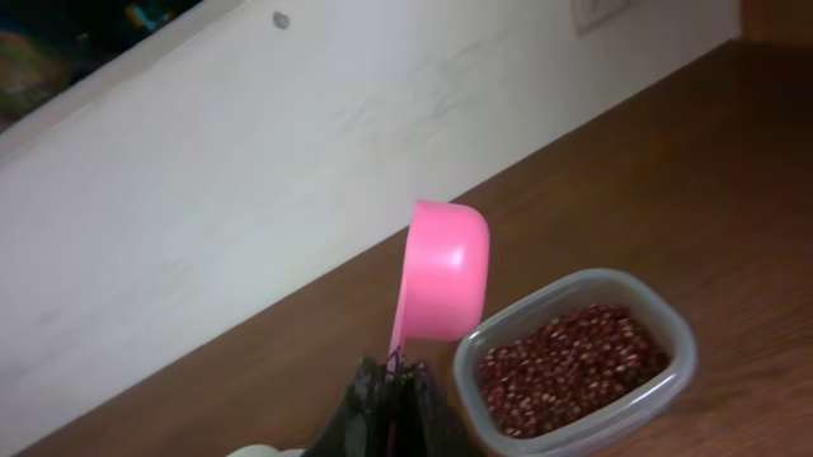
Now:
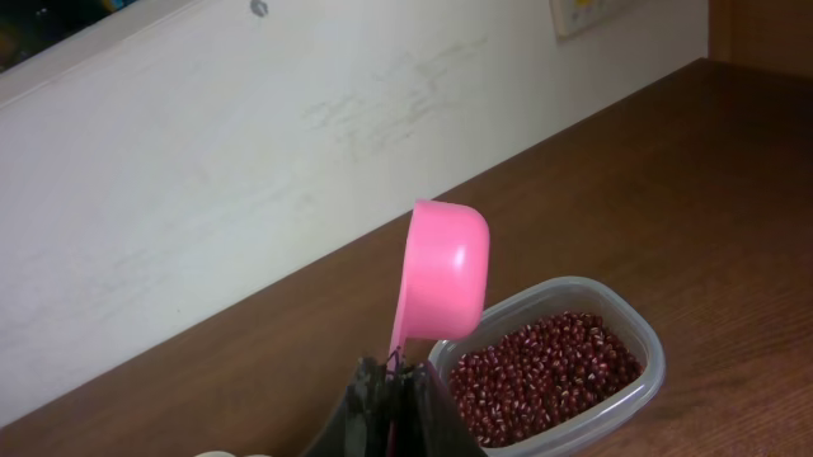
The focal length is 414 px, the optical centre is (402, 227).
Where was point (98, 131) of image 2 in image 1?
[138, 147]
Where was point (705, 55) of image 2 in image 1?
[737, 35]
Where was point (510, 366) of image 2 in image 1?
[538, 359]
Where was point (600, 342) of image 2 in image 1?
[629, 333]
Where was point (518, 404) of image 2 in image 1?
[547, 397]
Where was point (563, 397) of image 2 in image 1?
[592, 390]
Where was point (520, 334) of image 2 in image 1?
[547, 327]
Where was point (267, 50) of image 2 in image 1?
[290, 60]
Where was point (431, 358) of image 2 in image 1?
[457, 354]
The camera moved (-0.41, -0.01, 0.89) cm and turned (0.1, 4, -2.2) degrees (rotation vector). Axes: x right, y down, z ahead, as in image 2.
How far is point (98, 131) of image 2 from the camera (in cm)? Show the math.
Match in image 1: (138, 147)
Lens distortion: small
Corrected for the turn = (138, 147) rotated by (-0.1, -4, 2.2) degrees = (99, 133)
Shift in y = 133 - 131 = 2 px, too small to triangulate
Depth ≈ 48.2 cm
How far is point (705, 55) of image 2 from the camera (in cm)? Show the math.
Match in image 1: (737, 35)
Lens distortion: small
Corrected for the turn = (737, 35) rotated by (-0.1, -4, 2.2) degrees = (698, 58)
Shift in x = 698 - 705 = -7 px, too small to triangulate
Depth ≈ 65.2 cm
